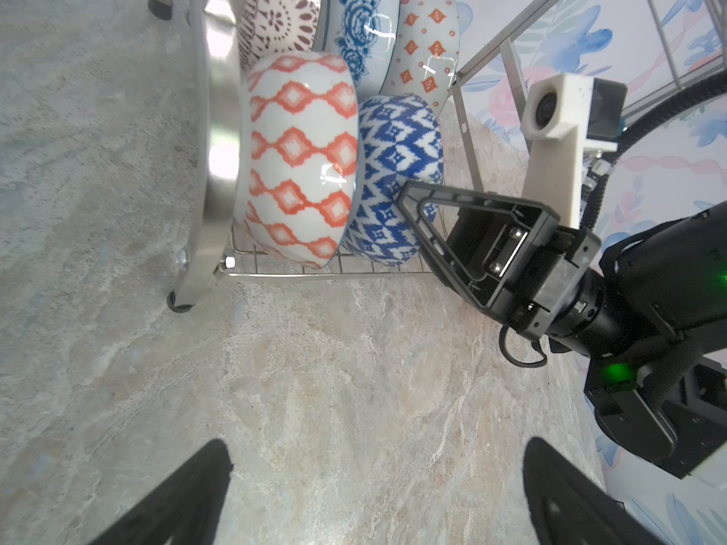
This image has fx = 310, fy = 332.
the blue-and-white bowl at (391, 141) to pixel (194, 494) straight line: 16.8 cm.
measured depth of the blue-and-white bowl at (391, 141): 17.7 cm.
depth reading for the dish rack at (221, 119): 10.7 cm.
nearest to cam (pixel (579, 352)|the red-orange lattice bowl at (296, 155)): The red-orange lattice bowl at (296, 155).
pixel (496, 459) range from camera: 38.1 cm.
